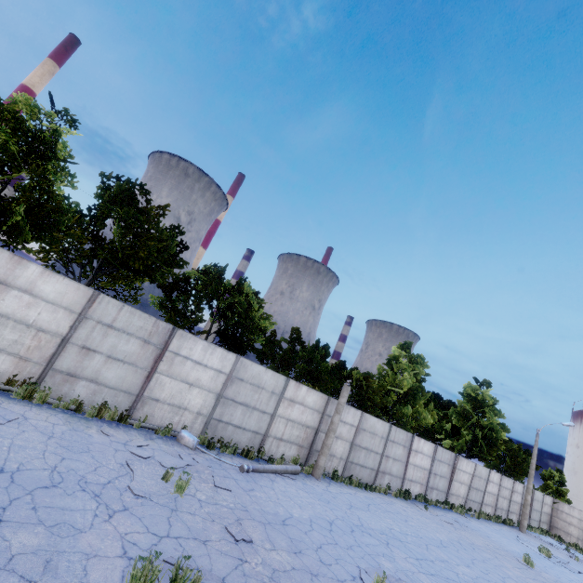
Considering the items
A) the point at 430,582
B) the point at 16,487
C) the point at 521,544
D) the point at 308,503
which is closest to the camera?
the point at 16,487

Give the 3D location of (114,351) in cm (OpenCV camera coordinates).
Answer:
(-642, 222, 1084)

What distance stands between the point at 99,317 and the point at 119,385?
8.45 feet

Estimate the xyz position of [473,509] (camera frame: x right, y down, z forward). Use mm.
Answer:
(14974, 17913, 24305)

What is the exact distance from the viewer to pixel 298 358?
2268cm

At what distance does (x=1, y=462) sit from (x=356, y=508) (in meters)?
12.2

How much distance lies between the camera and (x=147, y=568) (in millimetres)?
4516

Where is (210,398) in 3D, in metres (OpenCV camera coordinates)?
(-3.44, 4.58, 12.68)

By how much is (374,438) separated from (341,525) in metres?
8.87

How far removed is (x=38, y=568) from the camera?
403 centimetres

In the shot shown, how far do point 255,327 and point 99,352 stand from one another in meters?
8.72

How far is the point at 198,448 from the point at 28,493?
6.11 metres

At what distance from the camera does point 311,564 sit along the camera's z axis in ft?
22.7

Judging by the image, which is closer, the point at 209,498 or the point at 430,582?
the point at 209,498

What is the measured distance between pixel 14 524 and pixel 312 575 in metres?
5.78

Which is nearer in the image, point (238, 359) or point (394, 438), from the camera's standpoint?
point (238, 359)

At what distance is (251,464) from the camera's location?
12188 mm

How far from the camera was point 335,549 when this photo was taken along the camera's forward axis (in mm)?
8111

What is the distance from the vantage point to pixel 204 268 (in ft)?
65.0

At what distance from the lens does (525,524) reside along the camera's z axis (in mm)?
25692

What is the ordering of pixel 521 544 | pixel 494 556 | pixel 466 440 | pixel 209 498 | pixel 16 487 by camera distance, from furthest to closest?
pixel 466 440, pixel 521 544, pixel 494 556, pixel 209 498, pixel 16 487

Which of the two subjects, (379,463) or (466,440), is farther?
(466,440)

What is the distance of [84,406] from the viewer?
10.3 m
